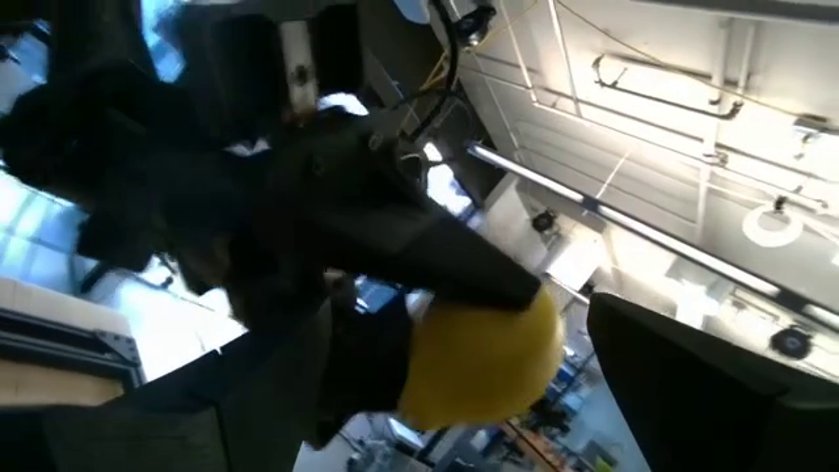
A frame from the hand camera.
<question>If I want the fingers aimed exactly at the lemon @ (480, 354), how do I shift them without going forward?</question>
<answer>right by 0.003m and down by 0.010m</answer>
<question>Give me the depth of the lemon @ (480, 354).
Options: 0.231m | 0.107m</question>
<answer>0.107m</answer>
